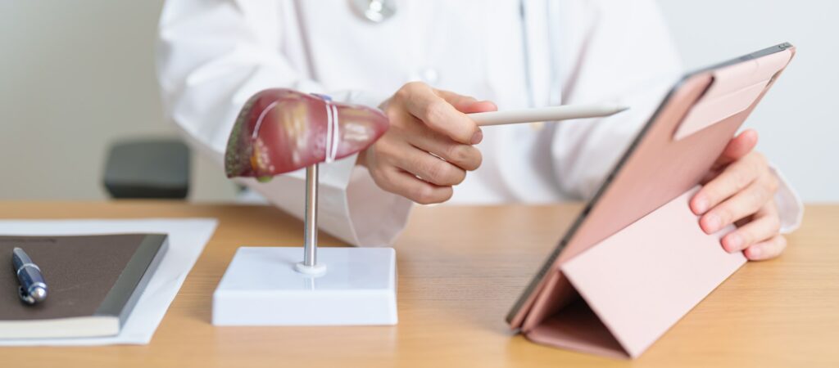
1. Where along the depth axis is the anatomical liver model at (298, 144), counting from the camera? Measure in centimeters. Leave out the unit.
81.1
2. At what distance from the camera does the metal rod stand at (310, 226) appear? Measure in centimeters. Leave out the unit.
90.1
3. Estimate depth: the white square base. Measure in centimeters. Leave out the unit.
86.6
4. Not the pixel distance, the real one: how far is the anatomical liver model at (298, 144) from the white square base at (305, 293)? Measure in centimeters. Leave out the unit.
11.4
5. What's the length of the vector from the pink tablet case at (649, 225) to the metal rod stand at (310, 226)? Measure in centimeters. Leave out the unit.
24.0
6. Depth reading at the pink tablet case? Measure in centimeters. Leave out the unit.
90.2
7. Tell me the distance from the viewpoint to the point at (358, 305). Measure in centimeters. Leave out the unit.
86.8
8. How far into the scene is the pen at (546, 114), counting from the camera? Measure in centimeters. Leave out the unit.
85.3
